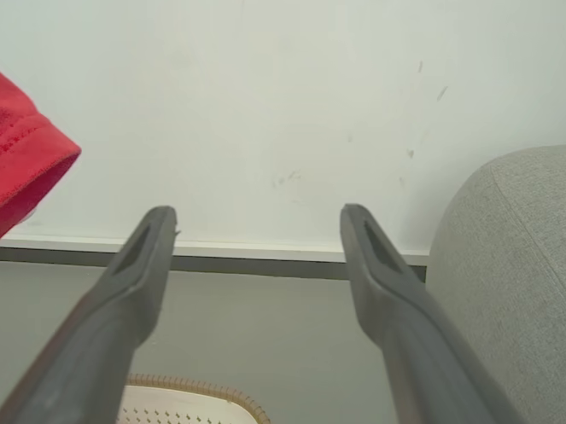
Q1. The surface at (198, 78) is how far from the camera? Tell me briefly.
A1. I'd estimate 57.4 cm.

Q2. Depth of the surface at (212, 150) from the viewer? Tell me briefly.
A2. About 63.1 cm.

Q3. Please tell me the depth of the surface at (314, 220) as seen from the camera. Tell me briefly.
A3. The depth is 67.5 cm.

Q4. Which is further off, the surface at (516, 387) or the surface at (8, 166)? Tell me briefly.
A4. The surface at (516, 387), by depth.

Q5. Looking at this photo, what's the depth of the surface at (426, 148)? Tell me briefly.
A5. About 58.7 cm from the camera.

